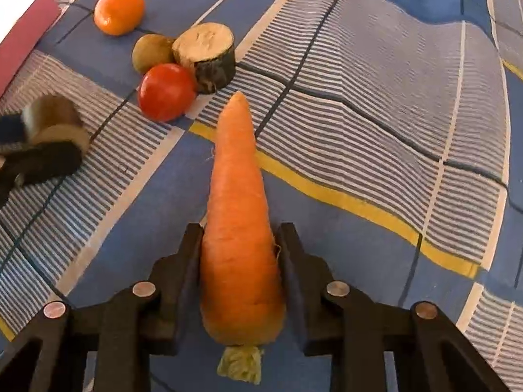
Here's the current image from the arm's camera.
The distance of the carrot at column 239, row 217 from the tomato at column 167, row 92 is about 7.1 centimetres.
Checking the log against the box, the farther from the camera turns out to be the box.
Between the carrot and the tomato, the greater distance from the camera belongs to the tomato.
From the log at column 56, row 117 to the box at column 2, row 41 it is 11.4 centimetres.
The width across the carrot works out to 2.7 centimetres.
